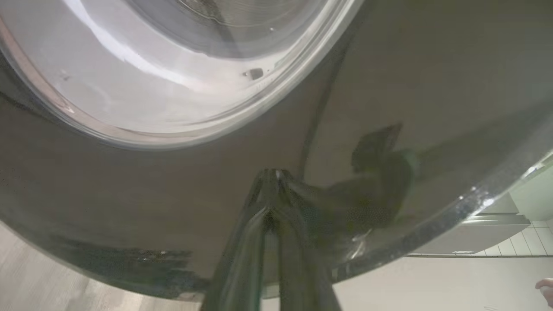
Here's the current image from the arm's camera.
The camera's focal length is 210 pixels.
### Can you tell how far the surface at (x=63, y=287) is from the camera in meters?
About 0.475 meters

